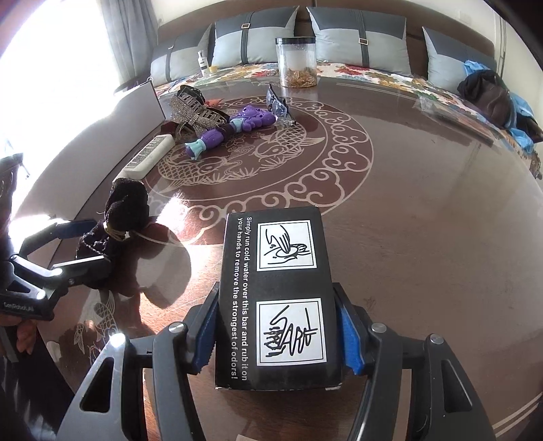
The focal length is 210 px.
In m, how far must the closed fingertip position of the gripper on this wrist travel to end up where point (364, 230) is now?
0.08

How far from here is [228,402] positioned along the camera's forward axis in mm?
91

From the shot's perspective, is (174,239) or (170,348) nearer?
(170,348)

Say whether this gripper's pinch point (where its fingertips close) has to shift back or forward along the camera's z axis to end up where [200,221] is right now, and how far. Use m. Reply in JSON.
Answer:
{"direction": "forward", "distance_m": 0.042}

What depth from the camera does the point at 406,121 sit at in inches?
9.80

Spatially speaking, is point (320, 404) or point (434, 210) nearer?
point (320, 404)

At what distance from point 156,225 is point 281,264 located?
0.14 m

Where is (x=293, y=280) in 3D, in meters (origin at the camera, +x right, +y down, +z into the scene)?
(0.009, 0.023, 0.099)

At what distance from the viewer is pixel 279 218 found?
121mm

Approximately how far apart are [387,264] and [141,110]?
438 millimetres

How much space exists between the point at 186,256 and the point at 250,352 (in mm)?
99

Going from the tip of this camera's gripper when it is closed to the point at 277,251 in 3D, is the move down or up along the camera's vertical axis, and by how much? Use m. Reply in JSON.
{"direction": "up", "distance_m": 0.027}

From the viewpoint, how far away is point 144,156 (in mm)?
233

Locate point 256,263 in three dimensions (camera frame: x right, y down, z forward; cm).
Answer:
(-1.0, 1.5, 10.6)

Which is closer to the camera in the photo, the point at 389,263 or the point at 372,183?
the point at 389,263

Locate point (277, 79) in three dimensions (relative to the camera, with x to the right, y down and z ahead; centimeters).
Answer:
(0.4, -37.6, 41.3)

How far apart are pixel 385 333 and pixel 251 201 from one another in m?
0.14

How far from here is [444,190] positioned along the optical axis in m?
0.16

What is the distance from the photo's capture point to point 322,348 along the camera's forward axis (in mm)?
79

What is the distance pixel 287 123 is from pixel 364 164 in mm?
120

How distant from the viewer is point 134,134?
0.29 m

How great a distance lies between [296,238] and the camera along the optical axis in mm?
113

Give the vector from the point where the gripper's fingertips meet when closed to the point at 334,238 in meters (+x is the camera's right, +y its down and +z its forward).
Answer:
(0.042, -0.032, 0.018)

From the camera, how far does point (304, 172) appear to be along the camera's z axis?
0.629 feet

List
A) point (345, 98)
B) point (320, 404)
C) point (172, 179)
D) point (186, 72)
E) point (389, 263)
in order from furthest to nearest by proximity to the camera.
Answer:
point (186, 72) → point (345, 98) → point (172, 179) → point (389, 263) → point (320, 404)

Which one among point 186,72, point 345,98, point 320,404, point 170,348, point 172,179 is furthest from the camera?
point 186,72

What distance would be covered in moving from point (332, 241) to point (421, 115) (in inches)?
13.41
